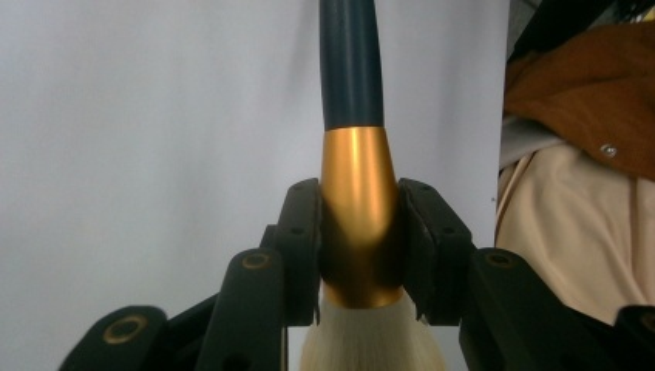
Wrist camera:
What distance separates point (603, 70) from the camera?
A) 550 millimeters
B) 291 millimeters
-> B
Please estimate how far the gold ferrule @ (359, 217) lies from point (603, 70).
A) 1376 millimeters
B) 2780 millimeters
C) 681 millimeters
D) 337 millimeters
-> D
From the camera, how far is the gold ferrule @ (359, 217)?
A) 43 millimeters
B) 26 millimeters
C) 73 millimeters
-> C
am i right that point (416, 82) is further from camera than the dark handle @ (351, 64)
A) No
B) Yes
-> B
